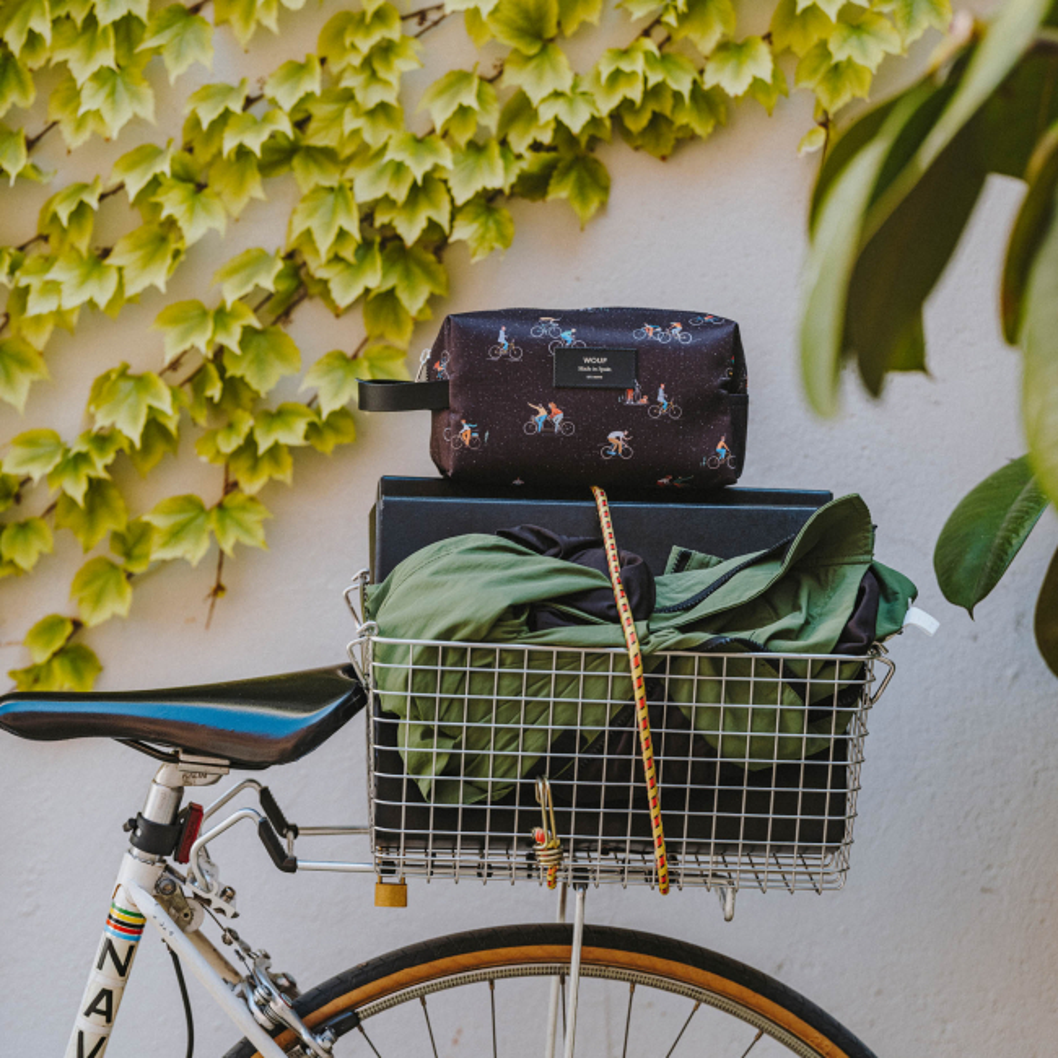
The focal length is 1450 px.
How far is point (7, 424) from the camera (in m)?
1.377
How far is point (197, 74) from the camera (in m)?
1.348
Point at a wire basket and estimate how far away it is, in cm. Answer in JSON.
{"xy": [590, 765], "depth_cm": 91.3}
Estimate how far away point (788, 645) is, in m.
0.894
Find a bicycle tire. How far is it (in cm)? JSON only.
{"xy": [596, 962], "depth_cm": 105.8}
